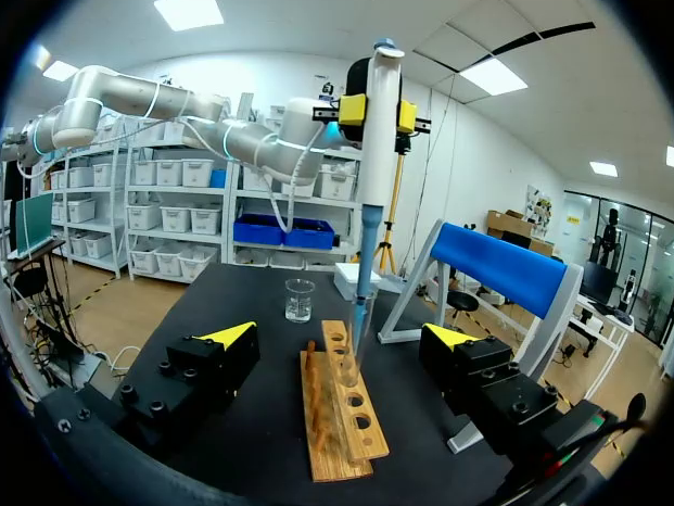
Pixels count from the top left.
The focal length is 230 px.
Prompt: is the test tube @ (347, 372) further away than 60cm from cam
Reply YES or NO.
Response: NO

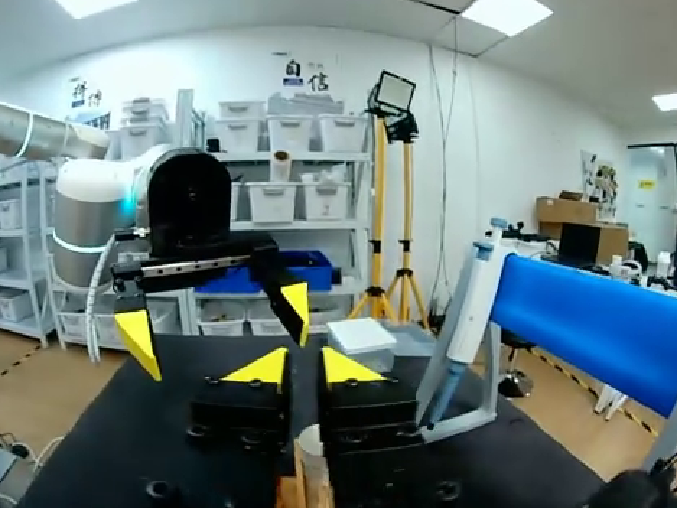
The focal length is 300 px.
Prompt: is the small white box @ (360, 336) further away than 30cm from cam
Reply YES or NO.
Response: YES

